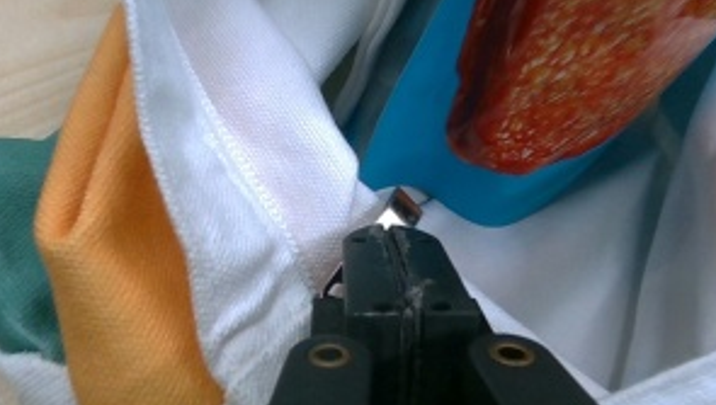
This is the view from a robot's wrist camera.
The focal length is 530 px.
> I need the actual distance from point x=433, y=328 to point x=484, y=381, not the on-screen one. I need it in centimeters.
~1.3 centimetres
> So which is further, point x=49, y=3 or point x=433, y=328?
Point x=49, y=3 is further.
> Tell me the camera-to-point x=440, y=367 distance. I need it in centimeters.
Point x=440, y=367 sits about 7.7 centimetres away.
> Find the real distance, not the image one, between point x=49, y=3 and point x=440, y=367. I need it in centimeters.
Around 15.2 centimetres, point to point.
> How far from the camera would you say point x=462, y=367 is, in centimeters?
7.3 centimetres from the camera.
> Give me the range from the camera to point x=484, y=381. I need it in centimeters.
Maybe 6.5 centimetres.
